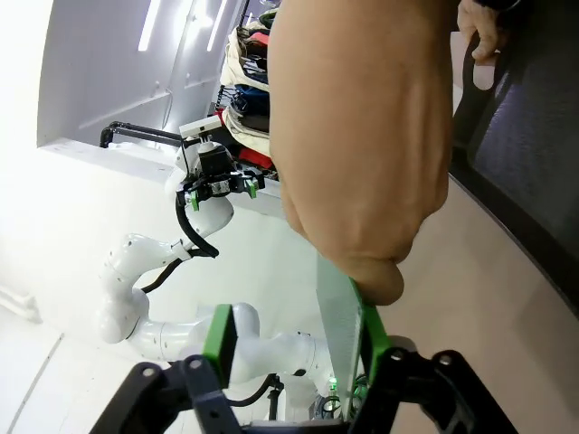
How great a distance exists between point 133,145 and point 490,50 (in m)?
2.135

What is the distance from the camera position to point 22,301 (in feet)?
7.281

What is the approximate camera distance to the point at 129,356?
2.602 metres

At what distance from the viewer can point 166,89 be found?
362.9cm

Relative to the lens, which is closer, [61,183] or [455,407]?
[455,407]

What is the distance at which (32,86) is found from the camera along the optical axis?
141.0 cm

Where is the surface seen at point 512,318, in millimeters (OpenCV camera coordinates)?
(220, 92, 261)

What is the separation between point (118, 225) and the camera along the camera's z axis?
1863mm

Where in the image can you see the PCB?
(336, 307)

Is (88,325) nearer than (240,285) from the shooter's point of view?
No

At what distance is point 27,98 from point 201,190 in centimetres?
189.5

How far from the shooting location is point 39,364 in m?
2.101

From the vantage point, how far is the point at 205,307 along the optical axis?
2.126 m

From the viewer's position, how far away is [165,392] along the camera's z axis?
10.4 centimetres

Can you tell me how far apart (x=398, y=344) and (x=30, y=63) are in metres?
2.278

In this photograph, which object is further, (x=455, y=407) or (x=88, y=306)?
(x=88, y=306)

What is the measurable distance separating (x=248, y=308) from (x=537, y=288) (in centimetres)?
73.6

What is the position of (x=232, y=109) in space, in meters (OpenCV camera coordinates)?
(-0.319, -0.642, 1.718)
